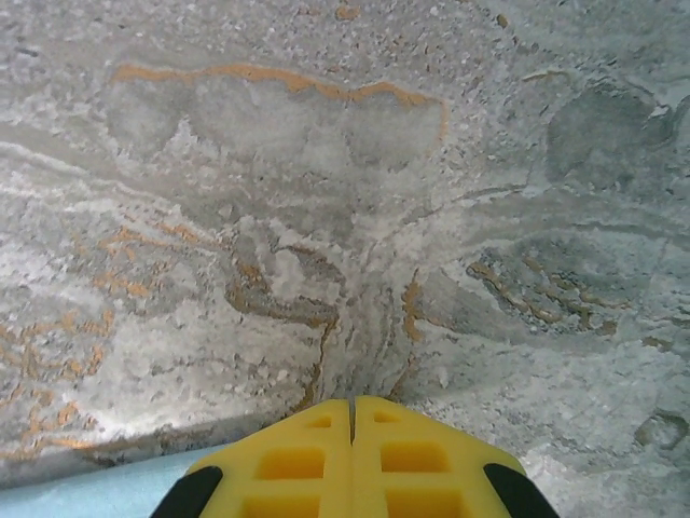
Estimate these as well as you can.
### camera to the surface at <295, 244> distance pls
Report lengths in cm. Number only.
9.2

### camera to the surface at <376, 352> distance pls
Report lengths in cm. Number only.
9.8

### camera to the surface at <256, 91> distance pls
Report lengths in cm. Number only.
8.6

